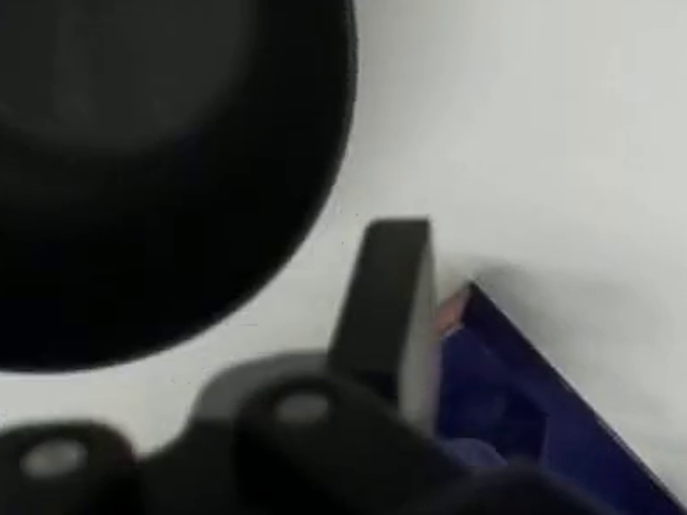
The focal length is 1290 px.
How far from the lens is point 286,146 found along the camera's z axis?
1.112 ft

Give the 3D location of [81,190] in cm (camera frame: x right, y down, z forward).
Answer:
(-6.9, -1.8, 36.8)

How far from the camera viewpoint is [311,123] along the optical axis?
1.087ft

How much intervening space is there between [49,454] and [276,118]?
239 mm

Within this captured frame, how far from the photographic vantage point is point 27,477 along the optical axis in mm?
107

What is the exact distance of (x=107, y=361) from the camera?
1.136ft

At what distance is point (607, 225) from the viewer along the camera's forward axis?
0.369 metres

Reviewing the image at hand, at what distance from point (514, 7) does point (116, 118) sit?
0.364 feet

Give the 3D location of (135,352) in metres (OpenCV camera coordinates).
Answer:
(-0.051, 0.024, 0.343)

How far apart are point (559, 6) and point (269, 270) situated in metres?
0.105

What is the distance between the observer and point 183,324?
1.113 ft

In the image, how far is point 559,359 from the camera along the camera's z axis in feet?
1.291

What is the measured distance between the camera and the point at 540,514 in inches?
3.52

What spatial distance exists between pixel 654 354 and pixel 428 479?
0.298 metres

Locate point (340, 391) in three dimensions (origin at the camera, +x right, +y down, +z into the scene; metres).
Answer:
(0.000, 0.012, 0.114)

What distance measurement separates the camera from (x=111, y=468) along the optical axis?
0.107 meters

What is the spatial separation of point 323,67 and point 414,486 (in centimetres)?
23.4
